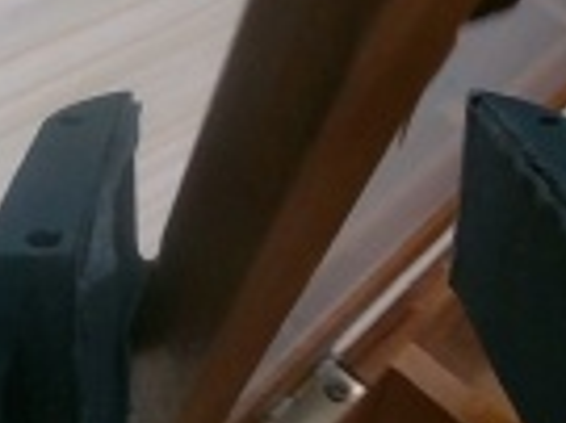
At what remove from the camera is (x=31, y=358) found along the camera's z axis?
0.07 m

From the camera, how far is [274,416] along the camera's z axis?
160 millimetres

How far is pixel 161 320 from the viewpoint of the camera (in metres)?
0.08

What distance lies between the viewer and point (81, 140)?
89 millimetres

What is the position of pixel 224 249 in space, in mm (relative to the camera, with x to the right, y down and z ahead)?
(-5, 3, 72)

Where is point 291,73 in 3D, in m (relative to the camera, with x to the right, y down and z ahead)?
(0.000, -0.009, 0.058)

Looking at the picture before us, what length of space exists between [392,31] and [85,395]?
41 millimetres

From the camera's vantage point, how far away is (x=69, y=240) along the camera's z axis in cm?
7.3

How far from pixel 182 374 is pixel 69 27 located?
0.22 m

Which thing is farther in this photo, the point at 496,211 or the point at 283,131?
the point at 496,211

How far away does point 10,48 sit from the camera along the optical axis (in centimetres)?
27.1

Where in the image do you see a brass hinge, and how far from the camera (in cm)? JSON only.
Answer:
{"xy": [299, 412], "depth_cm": 16.1}

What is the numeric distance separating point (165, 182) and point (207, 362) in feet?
0.57

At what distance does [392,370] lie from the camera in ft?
0.56

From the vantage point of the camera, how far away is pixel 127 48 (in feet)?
0.93
